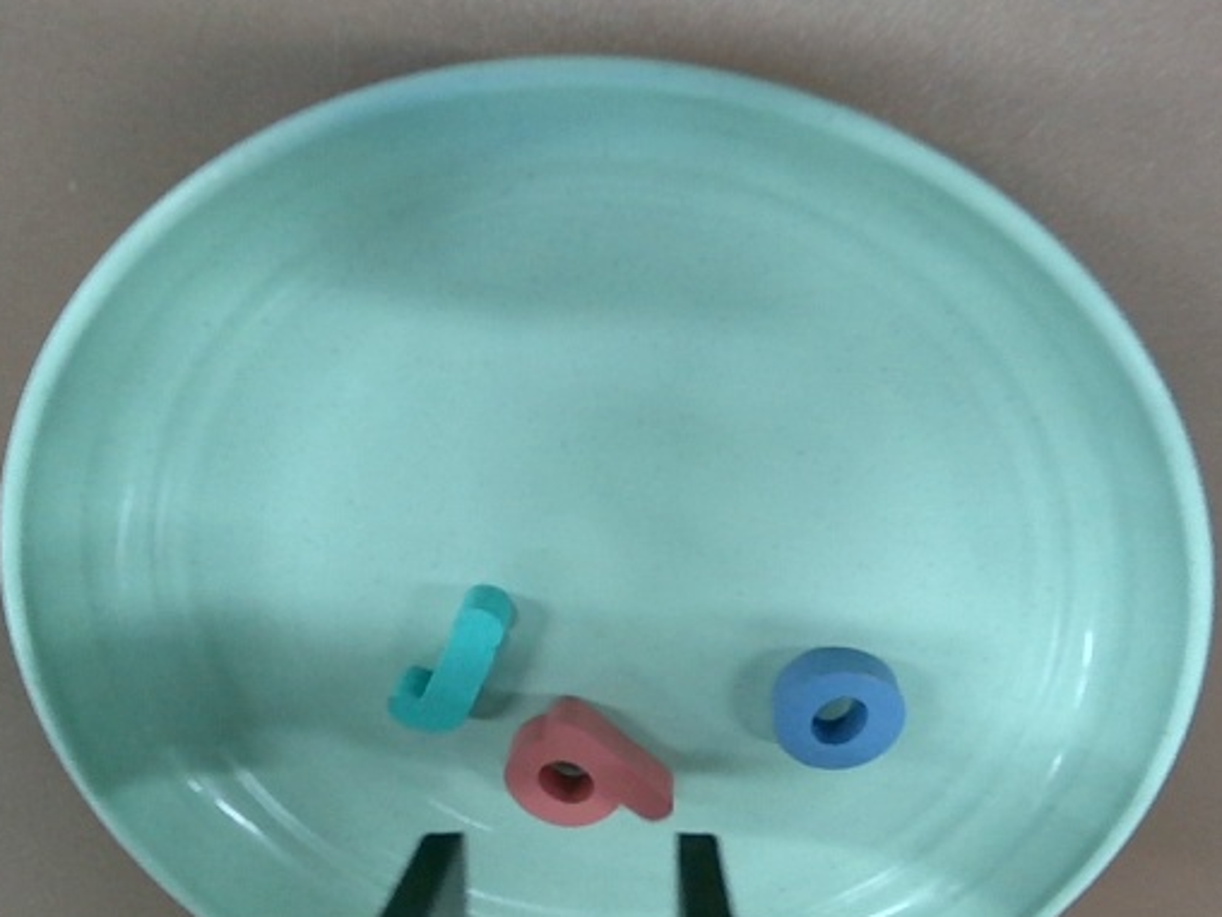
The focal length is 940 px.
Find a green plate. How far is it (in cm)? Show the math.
Pixel: (568, 306)
Edge pixels: (39, 712), (1166, 391)
Size in the image = √((1166 - 39)² + (712 - 391)²) = 1172 px
True size ≈ 18.8 cm
Distance = focal length × true size / size in the image = 940 × 18.8 / 1172 = 15.1 cm
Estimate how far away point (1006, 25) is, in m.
0.133
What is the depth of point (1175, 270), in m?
0.148
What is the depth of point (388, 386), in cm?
15.7
